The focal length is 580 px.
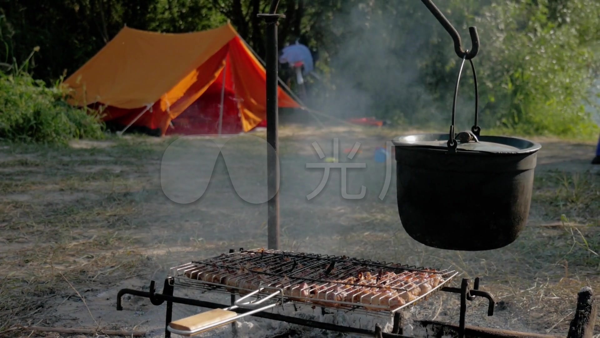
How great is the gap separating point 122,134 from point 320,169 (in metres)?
3.27

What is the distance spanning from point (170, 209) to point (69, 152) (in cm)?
272

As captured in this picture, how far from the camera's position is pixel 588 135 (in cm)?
920

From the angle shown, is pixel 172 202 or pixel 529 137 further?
pixel 529 137

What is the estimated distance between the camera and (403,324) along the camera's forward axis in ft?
7.05

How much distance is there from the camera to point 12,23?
35.0 ft

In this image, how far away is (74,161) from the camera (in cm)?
598

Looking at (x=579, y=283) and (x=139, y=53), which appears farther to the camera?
(x=139, y=53)

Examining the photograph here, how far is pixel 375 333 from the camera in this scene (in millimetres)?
1634

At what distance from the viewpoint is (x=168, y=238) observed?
11.8 ft

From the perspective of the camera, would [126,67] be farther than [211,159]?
Yes

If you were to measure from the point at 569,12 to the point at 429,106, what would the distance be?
3150mm

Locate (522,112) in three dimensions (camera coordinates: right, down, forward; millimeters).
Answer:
(3529, -898, 9258)

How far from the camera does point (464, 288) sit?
177 centimetres

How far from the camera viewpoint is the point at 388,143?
733 centimetres

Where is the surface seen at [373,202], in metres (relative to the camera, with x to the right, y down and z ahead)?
(0.60, 0.27, 4.77)

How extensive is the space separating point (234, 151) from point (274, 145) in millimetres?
4607

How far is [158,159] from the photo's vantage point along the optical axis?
638 cm

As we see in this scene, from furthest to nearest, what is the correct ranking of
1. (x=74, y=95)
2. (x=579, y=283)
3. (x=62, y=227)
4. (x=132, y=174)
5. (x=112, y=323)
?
(x=74, y=95) > (x=132, y=174) > (x=62, y=227) > (x=579, y=283) > (x=112, y=323)

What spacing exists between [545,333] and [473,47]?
4.04 ft

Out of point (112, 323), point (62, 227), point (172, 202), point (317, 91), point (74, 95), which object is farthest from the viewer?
point (317, 91)

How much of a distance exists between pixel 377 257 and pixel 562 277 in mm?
959

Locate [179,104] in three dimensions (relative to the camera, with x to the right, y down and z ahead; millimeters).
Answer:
(-1651, -876, 8016)
